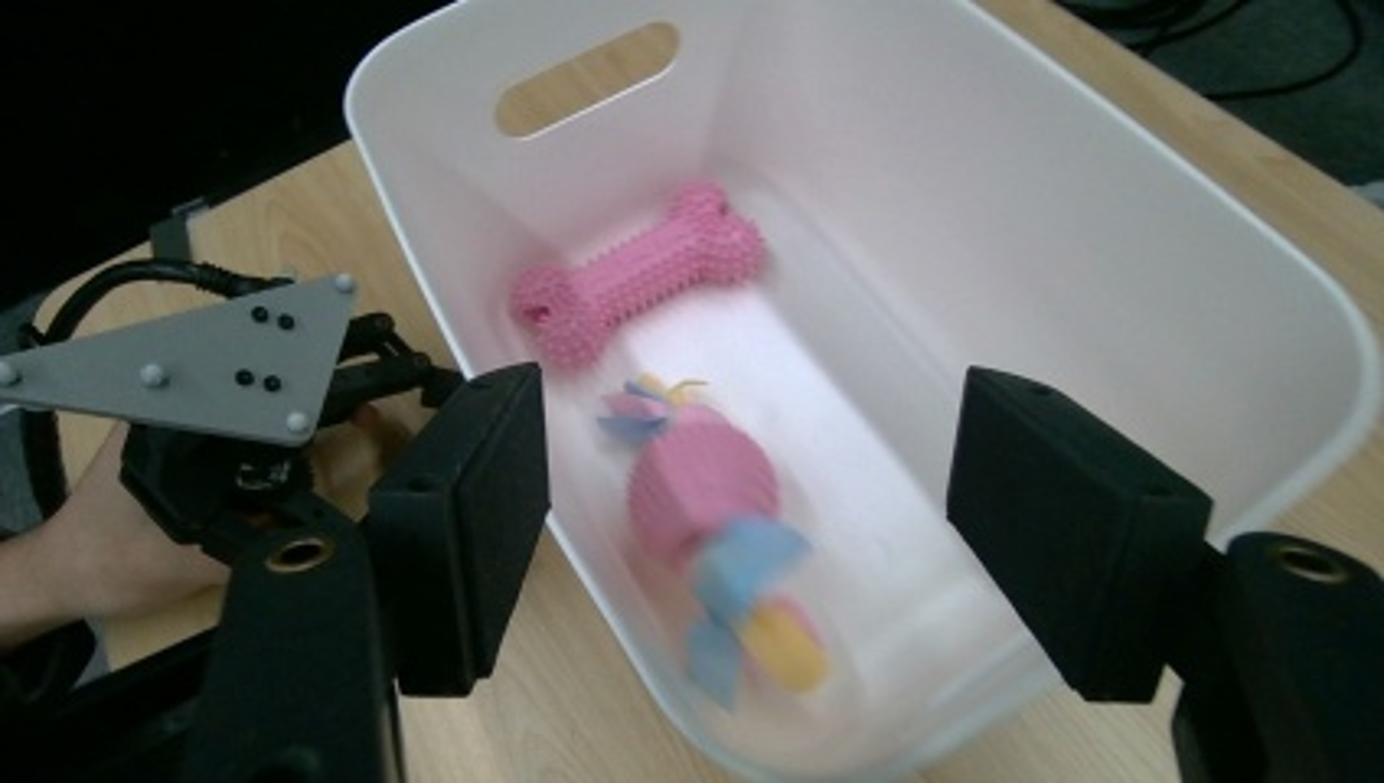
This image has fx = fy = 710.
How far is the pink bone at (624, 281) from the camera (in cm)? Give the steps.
Physical span ≈ 11.1 cm
Edge pixels: (530, 333), (742, 219)
Apparent span = √((742 - 530)² + (333 - 219)²) = 241 px
Distance = focal length · physical span / apparent span = 710 · 11.1 / 241 = 32.7 cm
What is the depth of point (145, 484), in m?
0.222
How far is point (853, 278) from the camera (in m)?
0.340
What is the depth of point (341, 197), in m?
0.407
